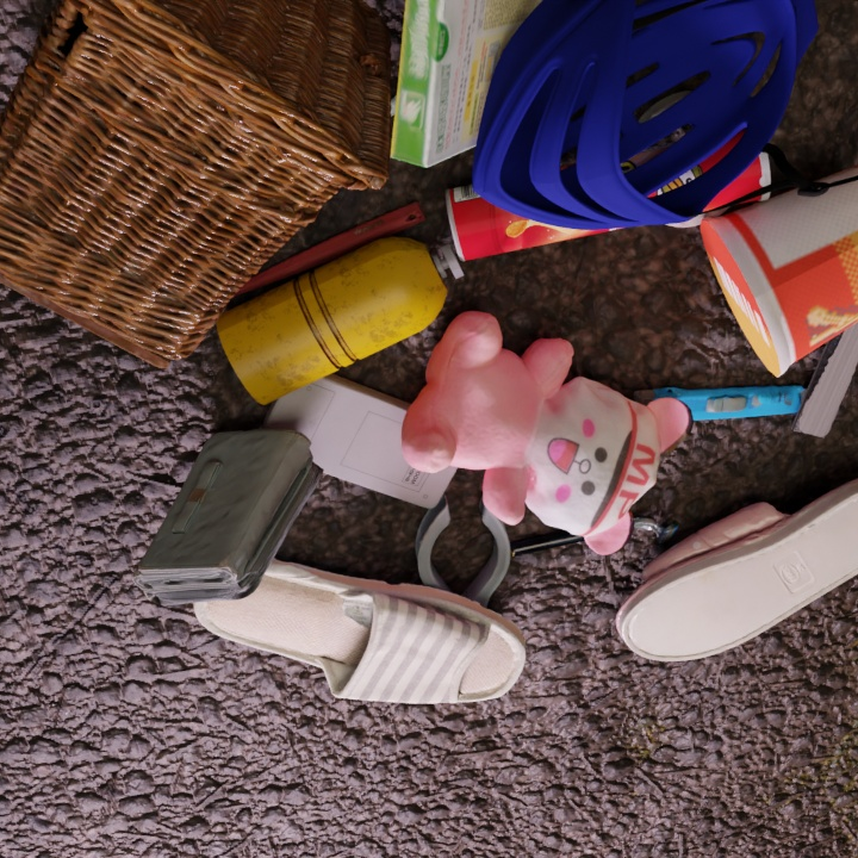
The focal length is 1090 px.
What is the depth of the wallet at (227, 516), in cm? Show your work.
Edges: (280, 428), (181, 603)
Real size across the view ≈ 14.0 cm
Apparent size = sqrt((280 - 181)^2 + (603 - 428)^2) = 201 px
Depth = focal length * real size / apparent size = 1090 * 14.0 / 201 = 75.9 cm
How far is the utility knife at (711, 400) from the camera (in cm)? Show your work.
Edges: (639, 400), (802, 398)
Real size across the view ≈ 13.4 cm
Apparent size = sqrt((802 - 639)^2 + (400 - 398)^2) = 163 px
Depth = focal length * real size / apparent size = 1090 * 13.4 / 163 = 89.6 cm
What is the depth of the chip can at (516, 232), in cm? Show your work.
Edges: (448, 226), (769, 165)
Real size across the view ≈ 22.4 cm
Apparent size = sqrt((769 - 448)^2 + (226 - 165)^2) = 327 px
Depth = focal length * real size / apparent size = 1090 * 22.4 / 327 = 74.7 cm
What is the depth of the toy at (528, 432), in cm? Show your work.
Edges: (427, 366), (651, 487)
Real size across the view ≈ 19.3 cm
Apparent size = sqrt((651 - 427)^2 + (487 - 366)^2) = 255 px
Depth = focal length * real size / apparent size = 1090 * 19.3 / 255 = 82.5 cm
